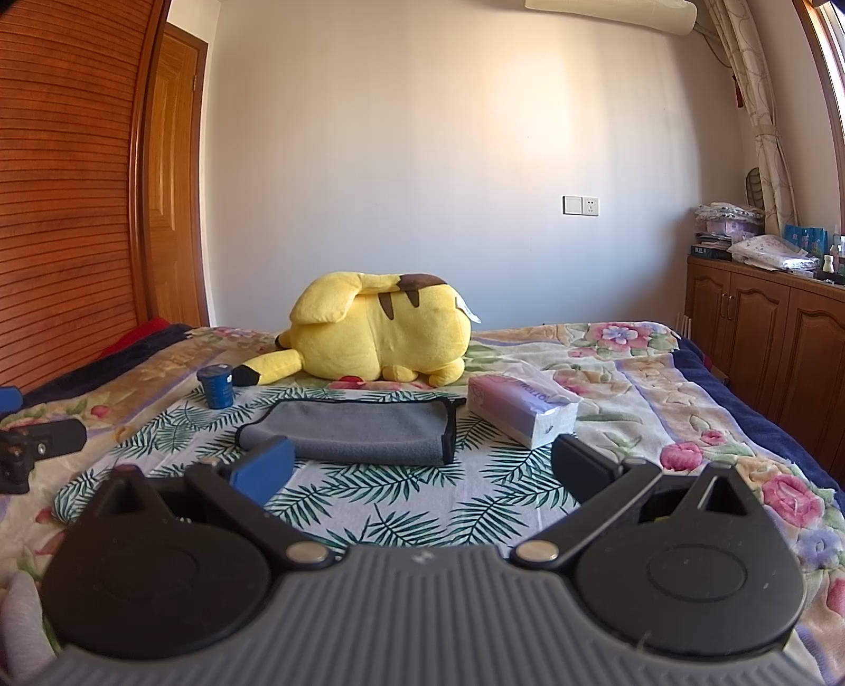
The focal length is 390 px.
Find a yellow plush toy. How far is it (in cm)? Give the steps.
Position in the image: (394, 327)
Endpoints: (355, 376), (356, 273)
Size in the image = √((356 - 355)² + (376 - 273)²) = 103 px
Physical size ≈ 21.6 cm
Depth = focal length × physical size / size in the image = 390 × 21.6 / 103 = 81.8 cm
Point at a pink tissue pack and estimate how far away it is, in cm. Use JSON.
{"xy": [532, 410], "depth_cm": 49.1}
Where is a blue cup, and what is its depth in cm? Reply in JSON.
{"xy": [215, 377], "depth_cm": 60.1}
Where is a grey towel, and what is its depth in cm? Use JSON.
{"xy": [415, 439], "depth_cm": 51.6}
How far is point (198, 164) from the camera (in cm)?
171.0
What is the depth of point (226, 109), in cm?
164.7
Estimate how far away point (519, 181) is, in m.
1.62
